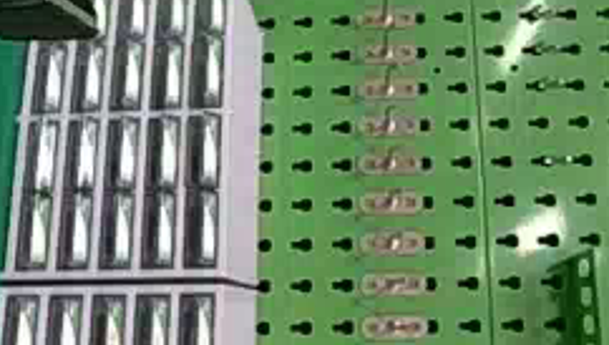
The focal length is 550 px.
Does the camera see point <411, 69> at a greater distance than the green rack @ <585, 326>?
yes
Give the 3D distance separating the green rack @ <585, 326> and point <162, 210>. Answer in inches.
about 18.2in
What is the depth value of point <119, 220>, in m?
about 0.537m
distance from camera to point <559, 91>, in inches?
about 26.6in
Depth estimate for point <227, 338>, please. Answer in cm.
about 51.8cm
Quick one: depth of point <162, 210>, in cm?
about 53.4cm
